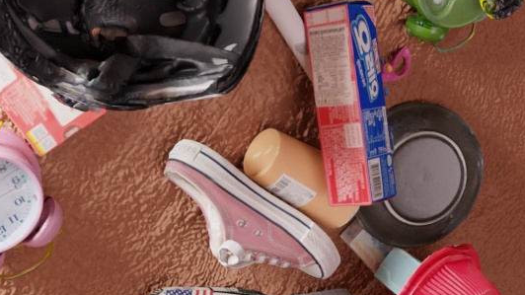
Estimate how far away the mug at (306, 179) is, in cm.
98.7
